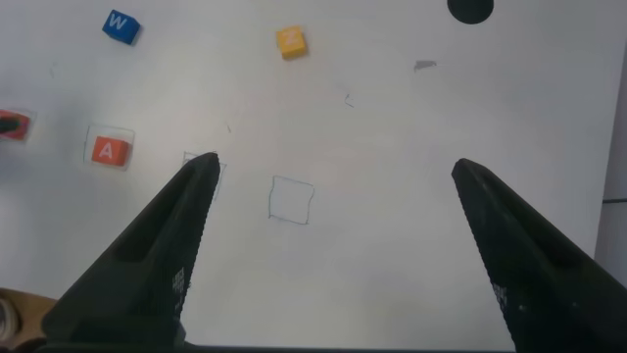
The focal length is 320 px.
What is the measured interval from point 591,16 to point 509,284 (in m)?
0.491

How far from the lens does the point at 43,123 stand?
382 millimetres

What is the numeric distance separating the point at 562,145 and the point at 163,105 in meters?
0.488

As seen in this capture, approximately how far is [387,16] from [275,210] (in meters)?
0.279

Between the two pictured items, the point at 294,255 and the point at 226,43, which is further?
the point at 226,43

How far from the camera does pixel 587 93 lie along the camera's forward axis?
15.33 inches

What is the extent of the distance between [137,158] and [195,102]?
96 mm

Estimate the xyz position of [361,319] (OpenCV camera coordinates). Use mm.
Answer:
(58, 159, 363)

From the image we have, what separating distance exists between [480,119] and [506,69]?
0.243 ft

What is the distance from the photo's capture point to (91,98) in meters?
0.385

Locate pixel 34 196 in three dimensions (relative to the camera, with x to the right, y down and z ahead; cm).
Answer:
(-32.7, 1.9, 37.3)

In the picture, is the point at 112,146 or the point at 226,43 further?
the point at 226,43

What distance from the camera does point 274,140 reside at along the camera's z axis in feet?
1.252

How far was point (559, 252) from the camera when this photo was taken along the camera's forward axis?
8.2cm

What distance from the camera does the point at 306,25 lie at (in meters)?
0.396

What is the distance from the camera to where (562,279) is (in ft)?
0.244

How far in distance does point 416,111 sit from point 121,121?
0.358m

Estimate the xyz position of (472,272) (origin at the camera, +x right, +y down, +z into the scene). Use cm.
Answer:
(18.8, 10.7, 36.8)

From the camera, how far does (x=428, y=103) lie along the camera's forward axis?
388mm

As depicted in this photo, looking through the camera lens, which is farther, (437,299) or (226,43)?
(226,43)

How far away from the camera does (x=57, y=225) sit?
0.369 metres
